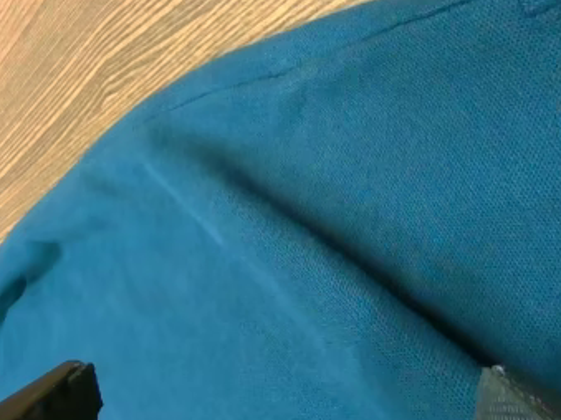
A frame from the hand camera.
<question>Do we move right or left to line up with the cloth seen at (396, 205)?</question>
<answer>right</answer>
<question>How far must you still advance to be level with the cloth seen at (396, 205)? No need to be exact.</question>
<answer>approximately 81mm</answer>
